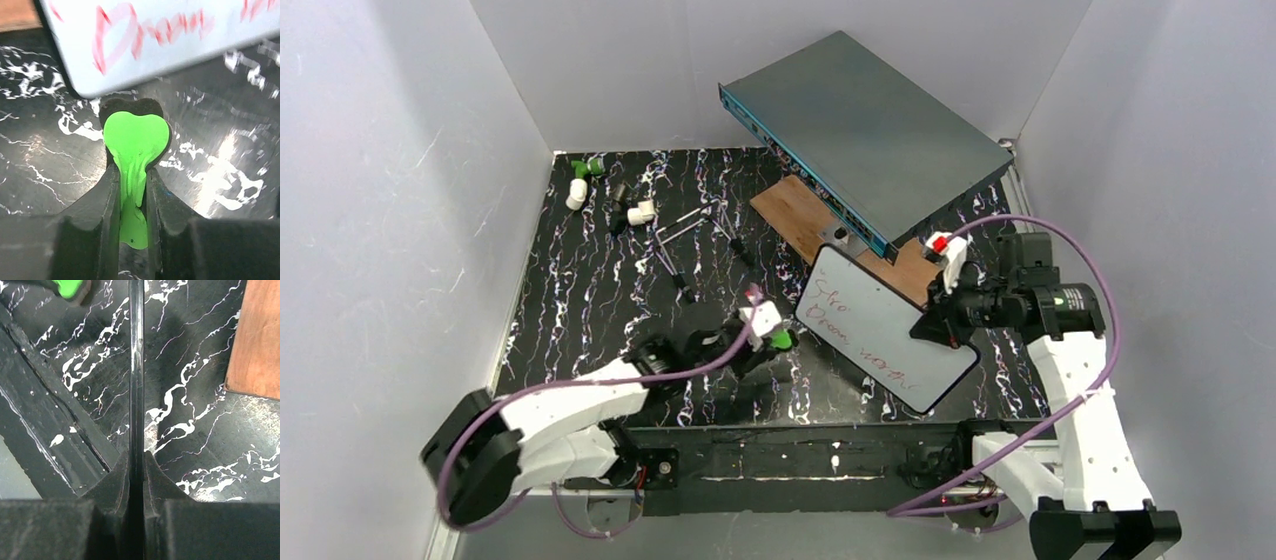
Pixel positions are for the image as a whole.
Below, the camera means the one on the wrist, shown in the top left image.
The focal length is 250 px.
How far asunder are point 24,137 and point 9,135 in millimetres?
16

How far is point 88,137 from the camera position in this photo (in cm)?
26.3

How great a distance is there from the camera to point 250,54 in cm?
29.5

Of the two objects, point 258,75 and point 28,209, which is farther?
point 258,75

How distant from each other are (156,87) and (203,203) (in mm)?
132

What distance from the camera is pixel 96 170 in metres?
0.253

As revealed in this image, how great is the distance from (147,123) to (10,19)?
0.255 meters

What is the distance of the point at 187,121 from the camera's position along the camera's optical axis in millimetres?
270

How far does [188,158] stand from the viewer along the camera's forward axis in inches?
10.20

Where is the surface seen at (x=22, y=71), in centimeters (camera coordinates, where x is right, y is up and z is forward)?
(-13.3, 7.7, 28.2)

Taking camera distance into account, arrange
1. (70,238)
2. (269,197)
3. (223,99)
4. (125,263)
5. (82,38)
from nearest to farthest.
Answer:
(70,238), (82,38), (125,263), (269,197), (223,99)

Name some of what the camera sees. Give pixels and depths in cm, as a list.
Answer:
- soft green eraser [136,140]: 13.0 cm

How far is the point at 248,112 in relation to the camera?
0.903 ft

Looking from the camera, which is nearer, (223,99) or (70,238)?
(70,238)

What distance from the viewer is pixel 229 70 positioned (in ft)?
0.947

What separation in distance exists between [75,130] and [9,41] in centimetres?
13.7

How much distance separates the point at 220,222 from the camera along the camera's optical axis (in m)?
0.034

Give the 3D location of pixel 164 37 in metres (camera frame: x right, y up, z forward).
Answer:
(0.018, 0.077, 0.189)
